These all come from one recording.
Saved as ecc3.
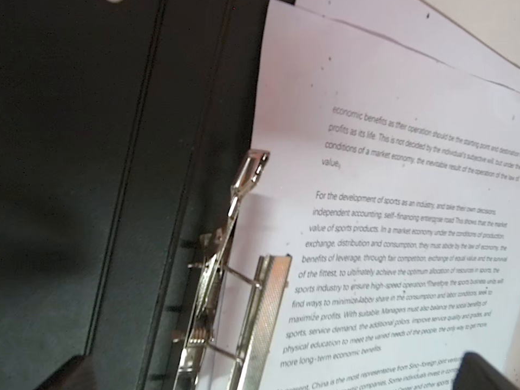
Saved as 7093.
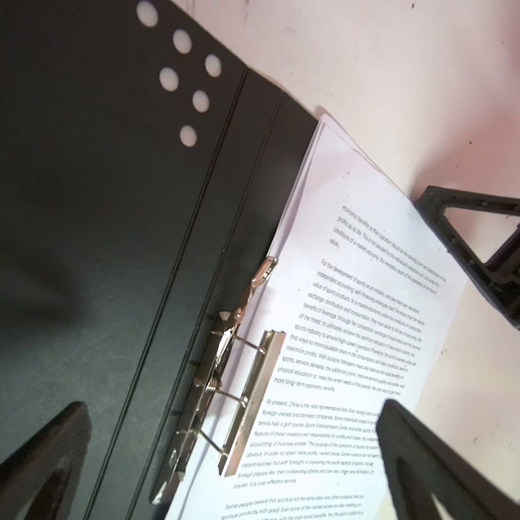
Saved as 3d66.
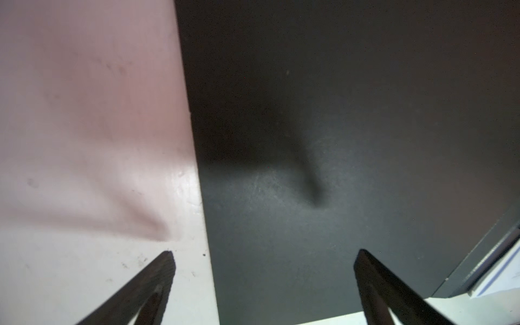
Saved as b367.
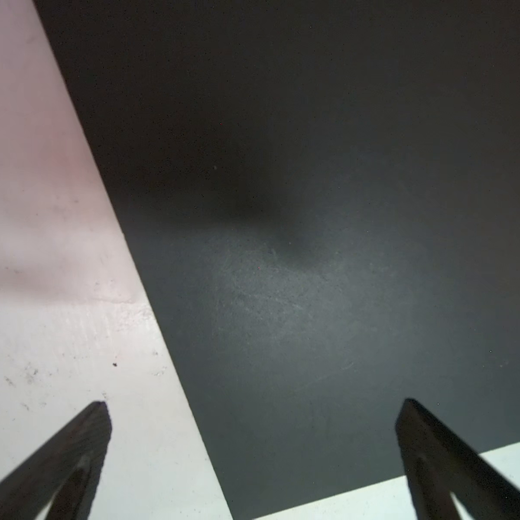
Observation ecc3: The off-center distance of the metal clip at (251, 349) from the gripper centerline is 0.004m left.
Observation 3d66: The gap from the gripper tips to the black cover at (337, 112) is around 0.080m.
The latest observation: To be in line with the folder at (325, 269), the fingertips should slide 0.035m right.
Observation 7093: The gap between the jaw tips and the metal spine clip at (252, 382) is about 0.047m.
